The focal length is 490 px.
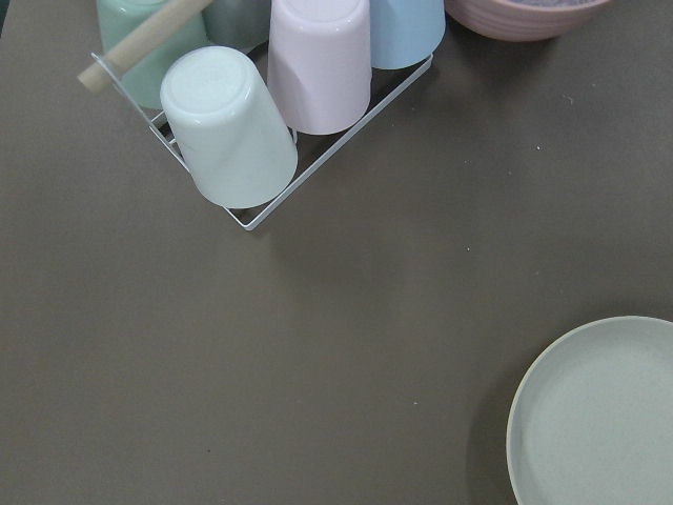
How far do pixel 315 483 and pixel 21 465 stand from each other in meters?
0.24

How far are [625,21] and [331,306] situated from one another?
378mm

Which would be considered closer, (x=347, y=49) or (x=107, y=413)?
(x=347, y=49)

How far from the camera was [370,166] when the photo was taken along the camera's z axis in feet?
1.41

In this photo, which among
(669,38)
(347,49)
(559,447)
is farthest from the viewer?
(669,38)

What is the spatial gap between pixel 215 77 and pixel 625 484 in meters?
0.41

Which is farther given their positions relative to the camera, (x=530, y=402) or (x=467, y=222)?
(x=467, y=222)

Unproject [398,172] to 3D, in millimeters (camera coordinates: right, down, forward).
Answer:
(53, -73, 429)

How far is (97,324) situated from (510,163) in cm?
37.9

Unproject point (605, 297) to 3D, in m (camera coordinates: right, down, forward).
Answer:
(0.221, 0.035, 0.404)

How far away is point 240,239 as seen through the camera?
0.42 meters

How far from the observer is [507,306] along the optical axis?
0.40 metres

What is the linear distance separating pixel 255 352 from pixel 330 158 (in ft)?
0.59

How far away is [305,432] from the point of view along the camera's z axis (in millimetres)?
389

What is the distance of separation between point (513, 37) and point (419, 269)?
204 millimetres

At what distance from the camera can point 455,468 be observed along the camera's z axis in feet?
1.25

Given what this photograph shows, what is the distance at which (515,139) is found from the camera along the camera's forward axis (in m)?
0.43

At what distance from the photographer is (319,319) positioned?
0.41 m

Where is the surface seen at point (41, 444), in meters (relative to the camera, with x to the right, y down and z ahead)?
(-0.239, 0.153, 0.393)

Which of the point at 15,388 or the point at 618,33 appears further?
the point at 618,33

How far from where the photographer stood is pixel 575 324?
40.0 cm

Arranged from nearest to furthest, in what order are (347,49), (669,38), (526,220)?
(347,49) < (526,220) < (669,38)

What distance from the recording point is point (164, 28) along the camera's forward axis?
271 mm
